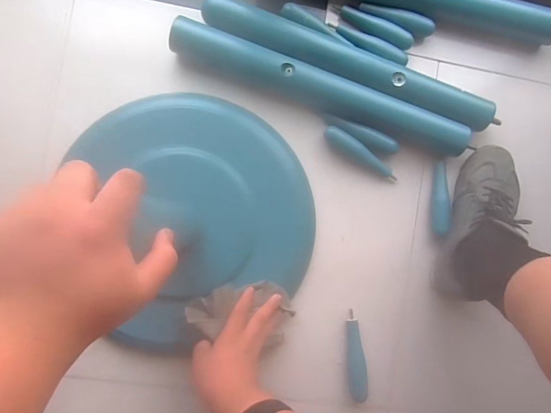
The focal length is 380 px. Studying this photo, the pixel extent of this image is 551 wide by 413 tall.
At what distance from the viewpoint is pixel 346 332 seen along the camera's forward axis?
0.611 metres

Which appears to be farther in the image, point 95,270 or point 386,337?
point 386,337

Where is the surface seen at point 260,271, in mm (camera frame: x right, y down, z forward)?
(-22, 100, 581)

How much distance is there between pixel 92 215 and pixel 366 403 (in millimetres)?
534

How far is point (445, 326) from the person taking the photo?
23.94 inches

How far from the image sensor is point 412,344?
2.032ft

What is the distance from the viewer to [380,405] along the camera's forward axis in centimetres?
60.1

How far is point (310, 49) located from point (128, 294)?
473 mm

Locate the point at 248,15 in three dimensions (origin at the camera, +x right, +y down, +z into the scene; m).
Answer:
(-0.040, -0.289, 0.572)

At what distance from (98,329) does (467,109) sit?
57.6 cm

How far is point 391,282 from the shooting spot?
0.623 m

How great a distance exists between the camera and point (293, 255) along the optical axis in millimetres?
598

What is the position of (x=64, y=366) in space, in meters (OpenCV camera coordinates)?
(-0.130, 0.099, 0.243)

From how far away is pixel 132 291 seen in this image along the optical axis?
0.258 meters

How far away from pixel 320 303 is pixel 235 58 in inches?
15.90

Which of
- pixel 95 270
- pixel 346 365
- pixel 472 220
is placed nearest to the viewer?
pixel 95 270

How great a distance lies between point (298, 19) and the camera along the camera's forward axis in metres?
0.584

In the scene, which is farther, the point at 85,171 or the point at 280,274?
the point at 280,274

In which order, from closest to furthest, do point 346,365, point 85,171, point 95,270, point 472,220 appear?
point 95,270 < point 85,171 < point 472,220 < point 346,365

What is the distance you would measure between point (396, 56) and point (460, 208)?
267 mm

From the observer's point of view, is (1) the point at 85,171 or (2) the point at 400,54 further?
(2) the point at 400,54

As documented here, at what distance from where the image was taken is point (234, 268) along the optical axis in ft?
1.872

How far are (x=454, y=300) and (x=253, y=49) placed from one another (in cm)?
50.2
